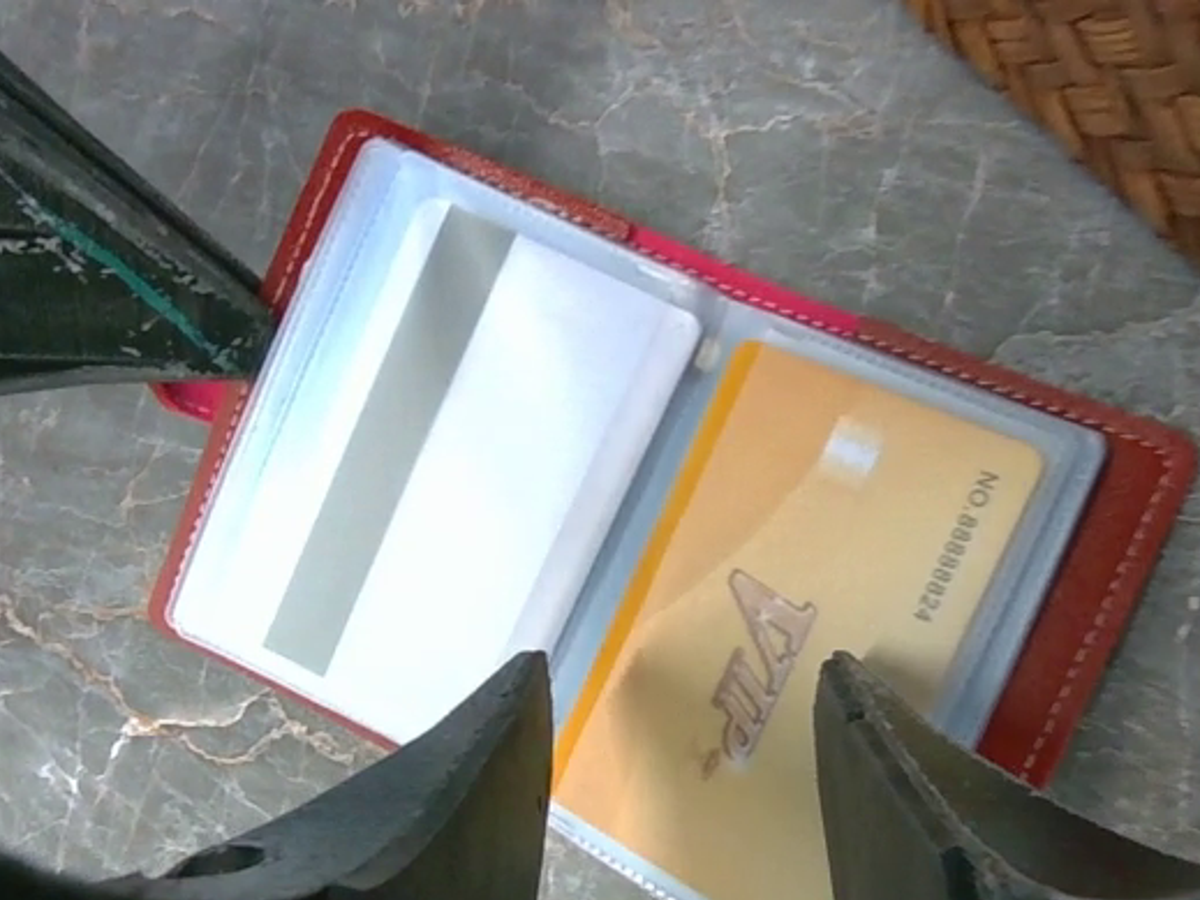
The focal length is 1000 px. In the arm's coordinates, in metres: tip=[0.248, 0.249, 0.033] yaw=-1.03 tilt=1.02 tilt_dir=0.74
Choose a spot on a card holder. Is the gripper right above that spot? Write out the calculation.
Card holder: at (572, 450)
Spot straight below the gripper: (709, 669)
Error right in the image ≈ -0.023 m
Error up in the image ≈ 0.037 m
Image right, in the arm's axes = (cos(yaw), sin(yaw)) = (cos(-1.03), sin(-1.03)) = (0.515, -0.857)
Image up, in the arm's axes = (-sin(yaw), cos(yaw)) = (0.857, 0.515)
Move = error right * image right + error up * image up = -0.023 * (0.515, -0.857) + 0.037 * (0.857, 0.515) = (0.020, 0.039) m
Target = tip + move = (0.248, 0.249) + (0.020, 0.039) = (0.268, 0.288) m
Length of the move = sqrt(0.020^2 + 0.039^2) = 0.044 m
Lined up (within 0.02 m)? 0.044 >= 0.02, so no
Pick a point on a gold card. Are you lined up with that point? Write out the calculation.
Gold card: at (845, 507)
Spot straight below the gripper: (709, 669)
Error right in the image ≈ 0.024 m
Error up in the image ≈ 0.026 m
Image right, in the arm's axes = (cos(yaw), sin(yaw)) = (cos(-1.03), sin(-1.03)) = (0.515, -0.857)
Image up, in the arm's axes = (-sin(yaw), cos(yaw)) = (0.857, 0.515)
Move = error right * image right + error up * image up = 0.024 * (0.515, -0.857) + 0.026 * (0.857, 0.515) = (0.035, -0.007) m
Target = tip + move = (0.248, 0.249) + (0.035, -0.007) = (0.283, 0.242) m
Length of the move = sqrt(0.035^2 + (-0.007)^2) = 0.036 m
Lined up (within 0.02 m)? 0.036 >= 0.02, so no
